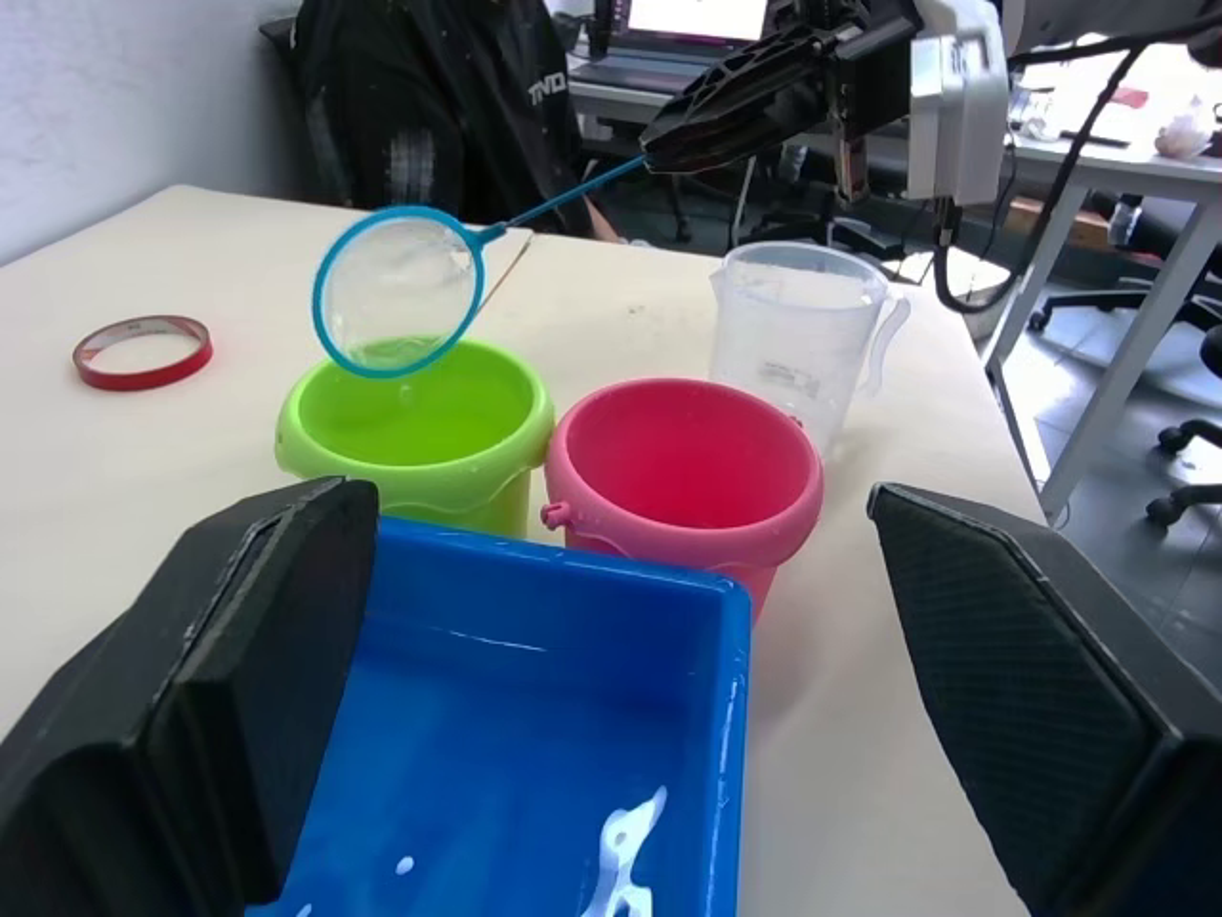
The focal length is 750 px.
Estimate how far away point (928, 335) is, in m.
0.635
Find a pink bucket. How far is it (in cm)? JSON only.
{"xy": [684, 472], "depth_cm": 36.1}
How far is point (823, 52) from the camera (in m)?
0.263
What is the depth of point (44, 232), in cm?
69.5
